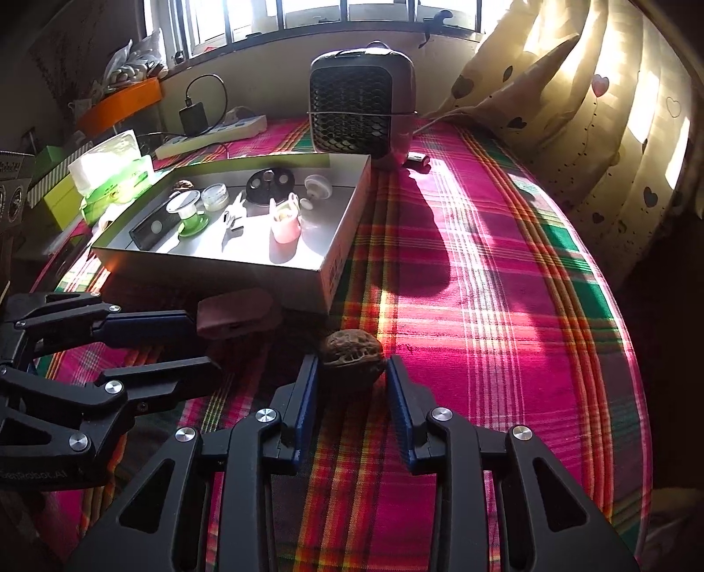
If you measured from the camera, would pixel column 342, row 162 or pixel column 377, row 373 be closer?
Answer:
Pixel column 377, row 373 is closer.
For pixel column 565, row 197 and pixel column 230, row 228, how much farther from the camera is the first, in cm?
Answer:
It's 21.2 cm deeper.
How far is pixel column 552, row 346 away from pixel column 342, row 162, in cm?
Answer:
21.7 cm
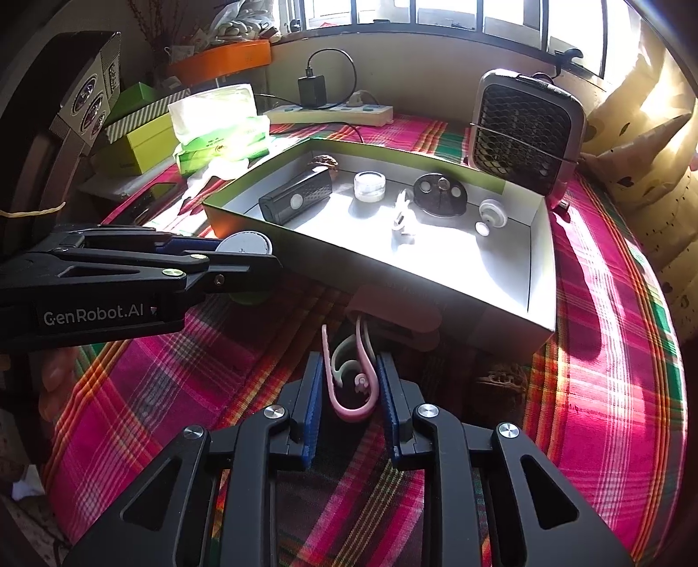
If you measured from the camera, would pixel column 407, row 435 or pixel column 508, row 101 be closer?
Answer:
Pixel column 407, row 435 is closer.
How far is pixel column 508, row 101 away from pixel column 407, row 435, in cm?
Answer:
27.3 cm
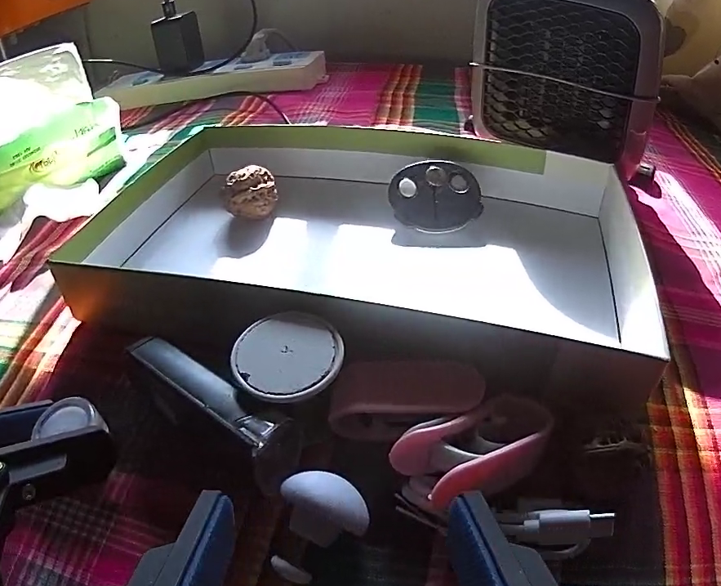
If you measured from the camera, would pixel column 237, row 0 or pixel column 669, row 468 be closer?
Answer:
Pixel column 669, row 468 is closer.
How far is pixel column 237, row 0 away from pixel column 603, row 118, in cm?
Answer:
51.3 cm
